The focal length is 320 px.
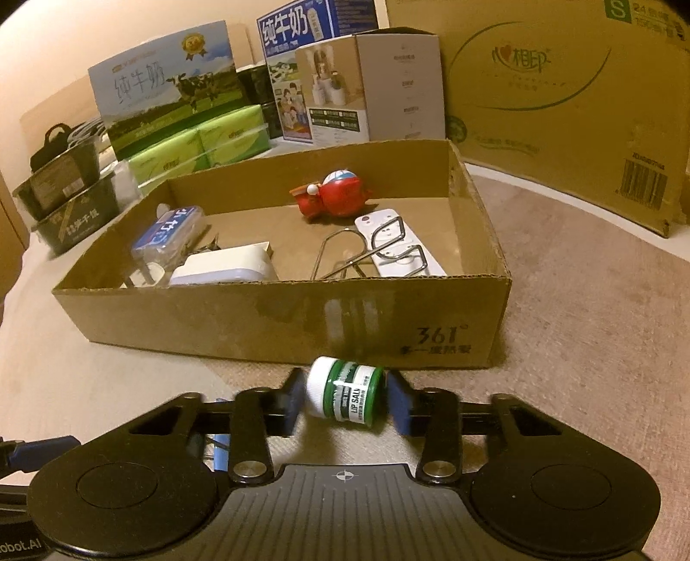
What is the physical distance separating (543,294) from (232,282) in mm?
203

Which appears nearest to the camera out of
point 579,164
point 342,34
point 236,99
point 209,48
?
point 579,164

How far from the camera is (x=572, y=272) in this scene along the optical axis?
21.0 cm

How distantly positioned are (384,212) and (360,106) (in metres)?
0.13

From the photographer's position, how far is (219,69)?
1.514ft

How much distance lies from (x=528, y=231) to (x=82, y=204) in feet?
2.21

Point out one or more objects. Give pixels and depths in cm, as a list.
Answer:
- cardboard box (280,319): 15.8 cm
- small green lip salve jar (345,395): 12.8 cm

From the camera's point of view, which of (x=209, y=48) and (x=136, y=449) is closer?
(x=136, y=449)

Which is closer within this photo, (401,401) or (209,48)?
(401,401)

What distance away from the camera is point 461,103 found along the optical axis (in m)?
0.34

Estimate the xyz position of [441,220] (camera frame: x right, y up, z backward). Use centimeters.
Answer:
(8.9, 7.2, -28.1)

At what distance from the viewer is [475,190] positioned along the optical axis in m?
0.19

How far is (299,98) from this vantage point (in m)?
0.49

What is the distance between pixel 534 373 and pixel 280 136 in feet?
2.17

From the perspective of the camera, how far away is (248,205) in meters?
0.36

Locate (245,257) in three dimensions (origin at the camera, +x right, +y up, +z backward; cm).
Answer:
(-5.2, 2.2, -16.3)

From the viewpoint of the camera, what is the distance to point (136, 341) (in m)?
0.21

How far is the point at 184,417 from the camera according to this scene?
0.07m
